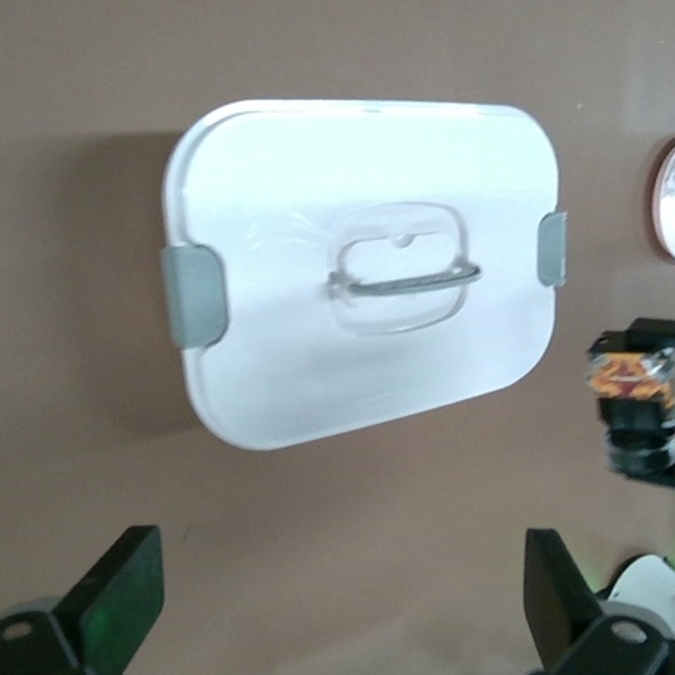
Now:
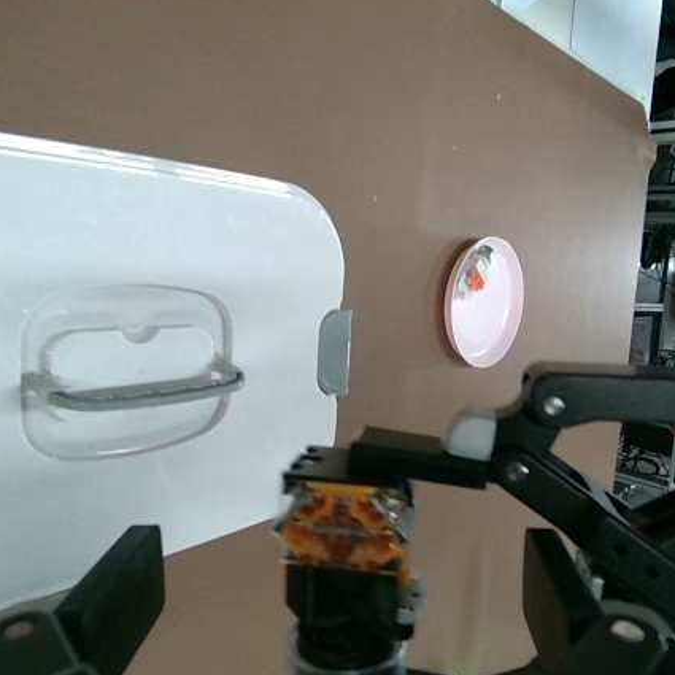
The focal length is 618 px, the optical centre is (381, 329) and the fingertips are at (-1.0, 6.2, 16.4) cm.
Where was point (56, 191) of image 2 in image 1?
[341, 139]
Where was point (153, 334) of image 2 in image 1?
[411, 240]
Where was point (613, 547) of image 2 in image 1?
out of view
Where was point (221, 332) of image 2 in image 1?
[459, 237]
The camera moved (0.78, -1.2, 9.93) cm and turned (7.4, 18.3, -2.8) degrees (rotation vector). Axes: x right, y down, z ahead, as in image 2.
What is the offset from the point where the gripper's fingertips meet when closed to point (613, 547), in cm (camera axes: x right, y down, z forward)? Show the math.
Same point in image 1: out of view, so can't triangulate
Depth by eye ≈ 20.3 cm
Right of the camera = (x - centre x) · depth / focal length = (613 - 381) · 20.3 / 618 = 7.6 cm
Down from the camera = (y - centre y) · depth / focal length = (547 - 329) · 20.3 / 618 = 7.2 cm
Offset = (right, down, depth) - fingertips = (7.6, 7.2, 20.3) - (-1.0, 6.2, 16.4) = (8.6, 1.0, 3.9) cm
If I closed now, would that point be between the fingertips? no
